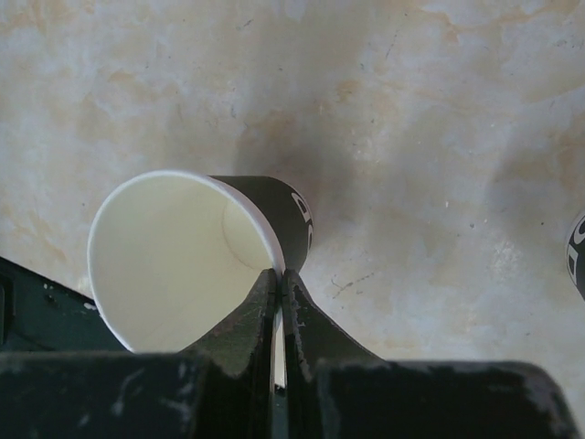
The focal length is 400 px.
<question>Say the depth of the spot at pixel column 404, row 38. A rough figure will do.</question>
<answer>Approximately 213 mm.</answer>
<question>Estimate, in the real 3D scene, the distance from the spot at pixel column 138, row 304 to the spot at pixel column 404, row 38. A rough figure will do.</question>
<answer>Approximately 192 mm.</answer>
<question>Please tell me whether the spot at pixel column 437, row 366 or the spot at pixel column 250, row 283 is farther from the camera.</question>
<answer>The spot at pixel column 250, row 283.</answer>
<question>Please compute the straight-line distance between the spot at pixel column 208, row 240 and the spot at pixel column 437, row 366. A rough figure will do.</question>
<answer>Approximately 210 mm.</answer>
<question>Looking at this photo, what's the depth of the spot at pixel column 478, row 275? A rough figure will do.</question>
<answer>Approximately 229 mm.</answer>
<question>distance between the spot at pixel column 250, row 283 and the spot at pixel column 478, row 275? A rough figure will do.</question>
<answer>Approximately 135 mm.</answer>
